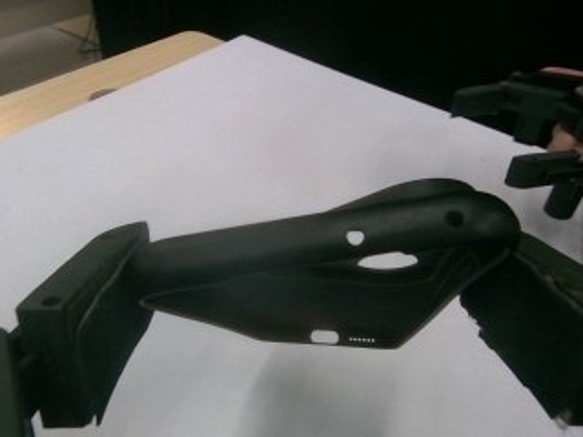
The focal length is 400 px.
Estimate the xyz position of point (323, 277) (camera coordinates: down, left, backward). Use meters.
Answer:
(0.014, -0.007, -0.092)

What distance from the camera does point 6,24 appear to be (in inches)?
51.80

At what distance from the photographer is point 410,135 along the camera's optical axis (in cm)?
47.1

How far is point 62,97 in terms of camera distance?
443 millimetres

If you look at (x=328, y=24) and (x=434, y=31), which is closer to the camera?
(x=434, y=31)

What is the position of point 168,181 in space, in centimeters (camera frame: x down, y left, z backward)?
(-3.3, 10.9, -34.6)

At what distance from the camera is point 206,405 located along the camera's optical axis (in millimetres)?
221

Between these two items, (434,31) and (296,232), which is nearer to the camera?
(296,232)

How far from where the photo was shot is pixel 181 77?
48.1 centimetres

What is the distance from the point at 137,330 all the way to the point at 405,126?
454 mm

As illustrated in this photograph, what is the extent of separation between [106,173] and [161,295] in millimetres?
288

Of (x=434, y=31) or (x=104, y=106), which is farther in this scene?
(x=434, y=31)

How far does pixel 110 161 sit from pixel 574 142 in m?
0.379

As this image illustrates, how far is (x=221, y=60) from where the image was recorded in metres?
0.527

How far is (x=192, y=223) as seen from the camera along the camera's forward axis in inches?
12.45

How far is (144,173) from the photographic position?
1.141ft

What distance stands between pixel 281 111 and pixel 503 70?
0.592 m
